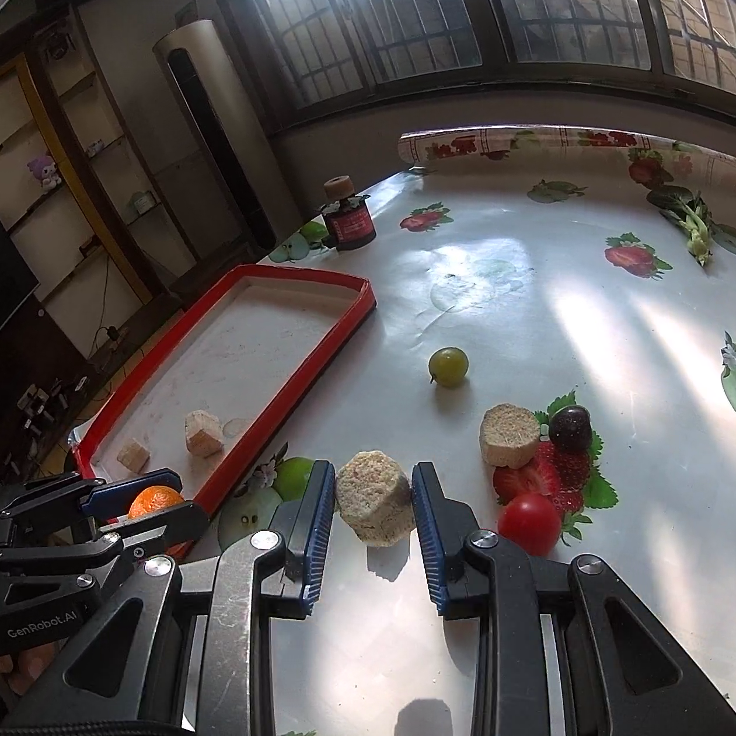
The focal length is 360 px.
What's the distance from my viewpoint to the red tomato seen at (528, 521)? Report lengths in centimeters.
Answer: The red tomato seen at (528, 521) is at a depth of 14.6cm.
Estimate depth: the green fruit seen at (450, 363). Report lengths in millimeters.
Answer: The camera is separated from the green fruit seen at (450, 363) by 234mm.
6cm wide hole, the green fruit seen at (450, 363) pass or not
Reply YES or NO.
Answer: YES.
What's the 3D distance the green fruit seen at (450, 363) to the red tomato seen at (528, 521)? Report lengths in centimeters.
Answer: Taking depth into account, the green fruit seen at (450, 363) and the red tomato seen at (528, 521) are 11.9cm apart.
